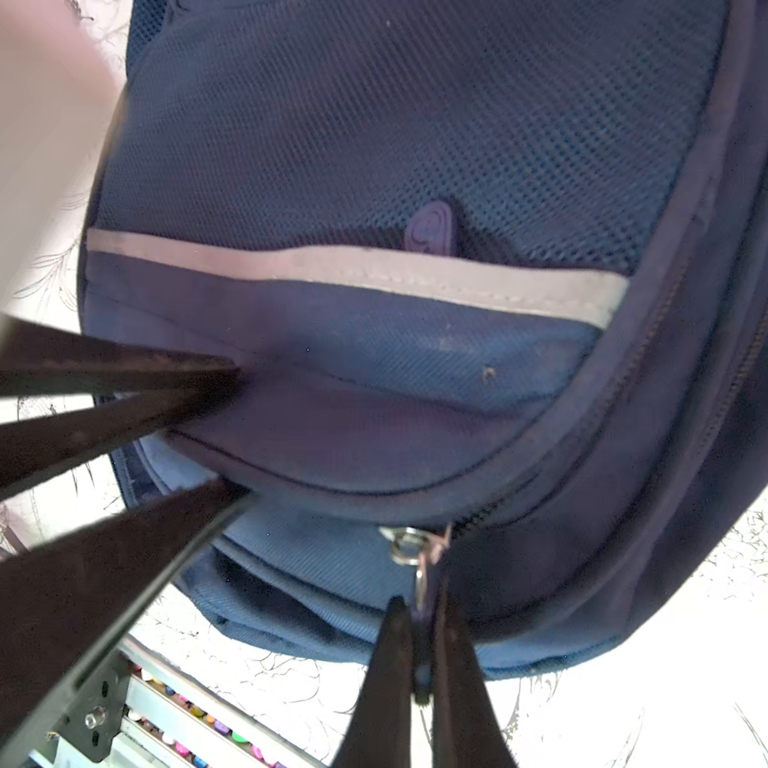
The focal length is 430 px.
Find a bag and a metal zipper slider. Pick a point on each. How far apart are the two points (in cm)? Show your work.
Bag: pixel (479, 217), depth ~ 8.1 cm
Metal zipper slider: pixel (419, 548), depth ~ 8.0 cm
Gap across the image ~ 5.9 cm
Depth gap = 8.1 - 8.0 = 0.1 cm
Straight-line distance = sqrt(gap across the image**2 + depth gap**2) = sqrt(5.9**2 + 0.1**2) = 5.9 cm
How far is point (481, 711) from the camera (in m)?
0.06
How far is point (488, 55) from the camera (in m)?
0.09
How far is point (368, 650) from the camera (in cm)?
13.4
